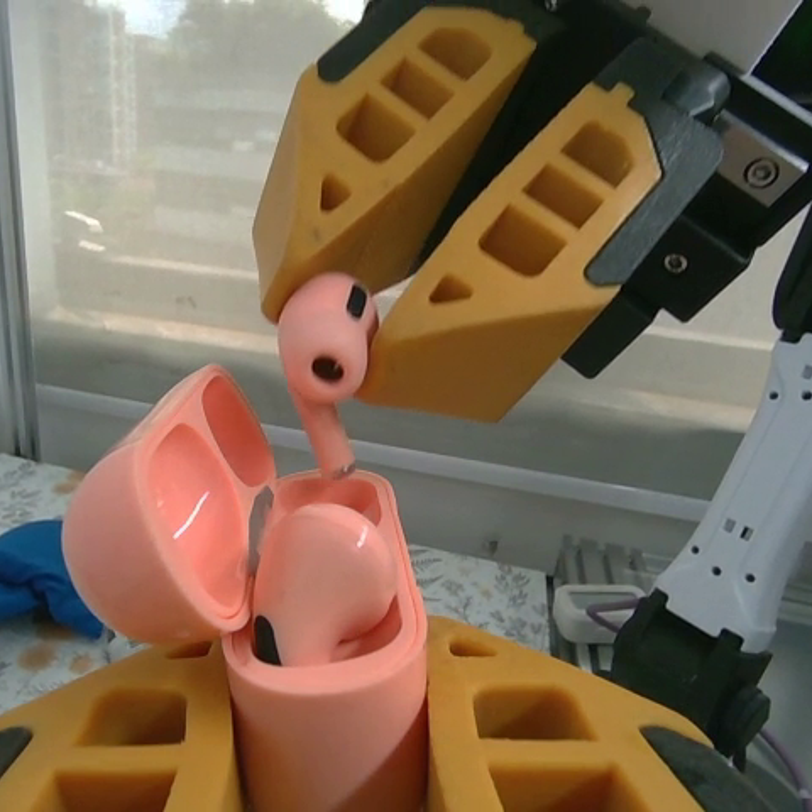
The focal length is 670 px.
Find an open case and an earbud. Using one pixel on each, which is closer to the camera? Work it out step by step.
Open case: at (334, 731), depth ≈ 6.1 cm
Earbud: at (322, 335), depth ≈ 9.1 cm
Compare the depths: 6.1 < 9.1
Closer: open case
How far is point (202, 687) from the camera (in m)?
0.07
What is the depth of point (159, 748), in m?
0.06
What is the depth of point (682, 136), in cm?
11.0
